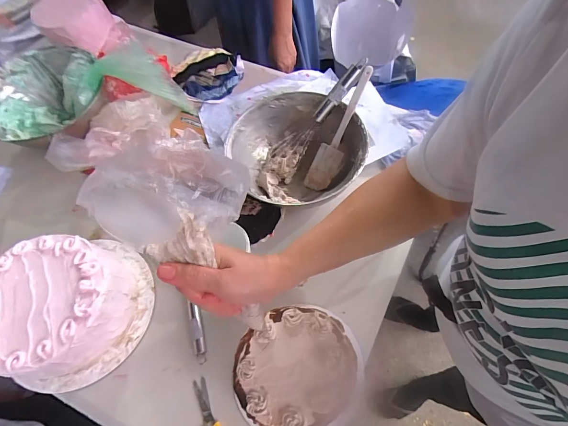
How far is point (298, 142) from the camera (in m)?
0.557
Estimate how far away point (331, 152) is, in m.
0.567
